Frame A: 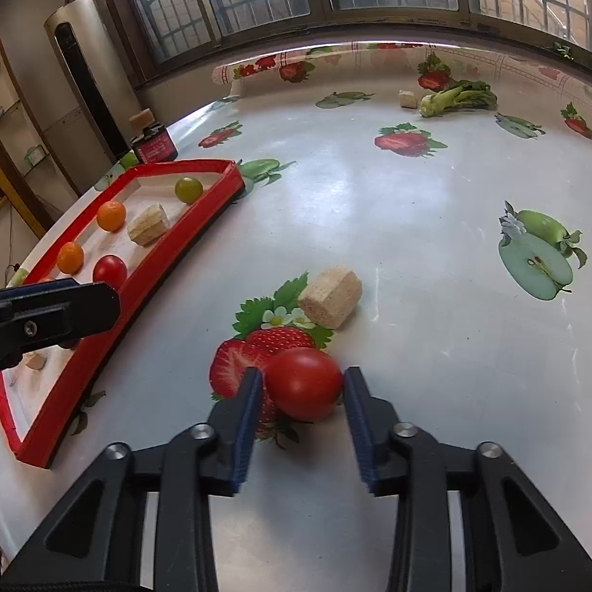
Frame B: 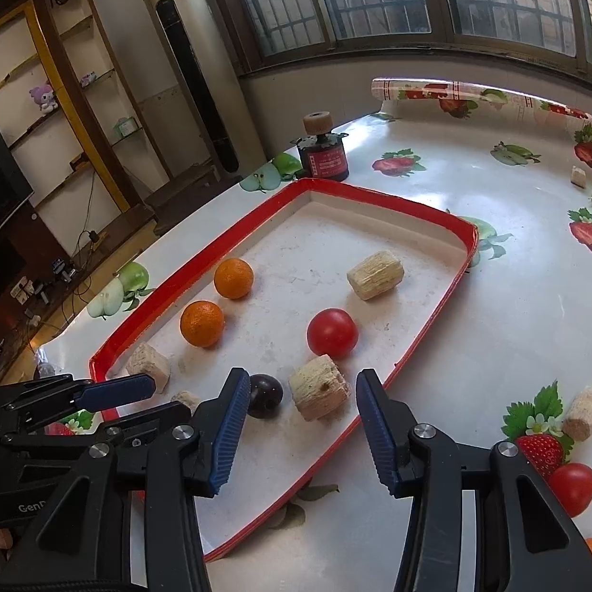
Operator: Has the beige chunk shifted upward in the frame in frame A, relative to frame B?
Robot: Yes
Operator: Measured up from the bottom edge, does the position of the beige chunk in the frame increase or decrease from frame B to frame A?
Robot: Increase
